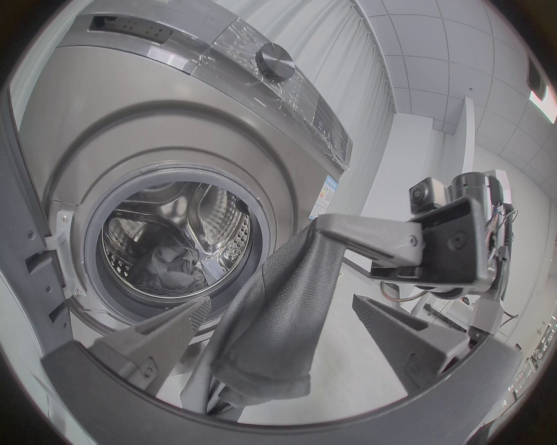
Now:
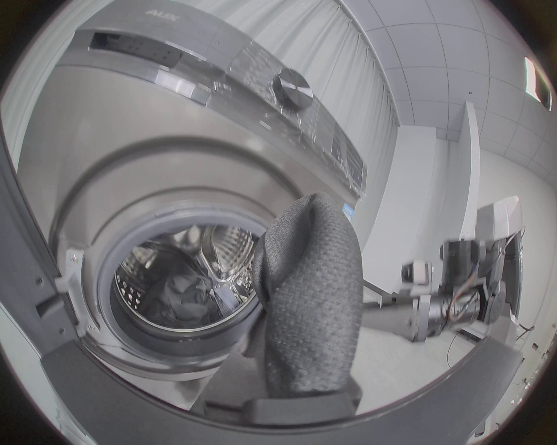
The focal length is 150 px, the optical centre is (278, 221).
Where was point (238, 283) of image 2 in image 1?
[225, 256]
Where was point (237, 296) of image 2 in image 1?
[224, 269]
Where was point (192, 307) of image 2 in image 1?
[178, 275]
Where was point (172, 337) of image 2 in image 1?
[158, 303]
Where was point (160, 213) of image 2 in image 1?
[146, 170]
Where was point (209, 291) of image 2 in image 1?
[196, 263]
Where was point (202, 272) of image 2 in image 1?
[189, 244]
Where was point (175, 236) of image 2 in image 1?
[162, 208]
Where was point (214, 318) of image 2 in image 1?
[200, 287]
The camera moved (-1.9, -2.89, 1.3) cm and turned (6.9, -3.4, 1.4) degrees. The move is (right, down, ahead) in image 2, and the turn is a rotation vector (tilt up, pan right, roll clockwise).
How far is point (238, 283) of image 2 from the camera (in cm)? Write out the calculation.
Match in image 1: (225, 256)
Lens distortion: small
With the camera's turn undone = (225, 256) rotated by (-6.9, 3.4, -1.4) degrees = (234, 276)
Shift in y = 276 − 283 = -7 px, too small to triangulate
Estimated depth ≈ 56.0 cm
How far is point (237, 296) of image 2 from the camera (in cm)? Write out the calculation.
Match in image 1: (224, 269)
Lens distortion: too large to triangulate
Estimated depth ≈ 49.0 cm
